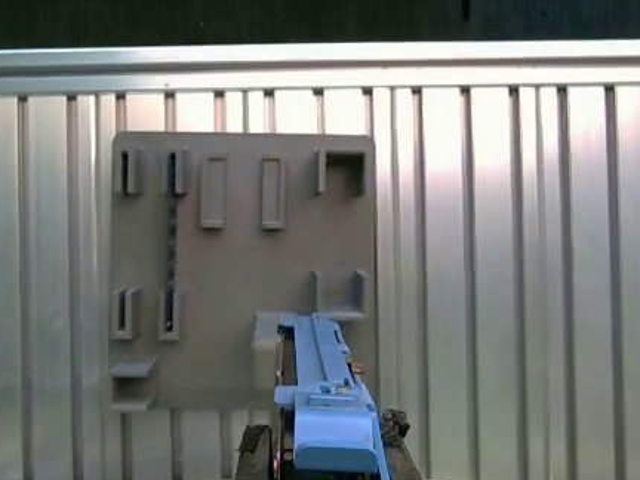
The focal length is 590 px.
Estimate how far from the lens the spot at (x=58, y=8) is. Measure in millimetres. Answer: 1235
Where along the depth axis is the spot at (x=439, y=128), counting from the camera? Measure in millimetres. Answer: 475
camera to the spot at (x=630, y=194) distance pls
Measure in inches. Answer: 19.2
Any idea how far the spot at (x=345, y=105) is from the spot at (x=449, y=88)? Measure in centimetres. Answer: 8.6
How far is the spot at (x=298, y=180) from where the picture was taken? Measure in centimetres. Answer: 45.9
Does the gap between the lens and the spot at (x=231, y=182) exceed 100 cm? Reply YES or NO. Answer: NO
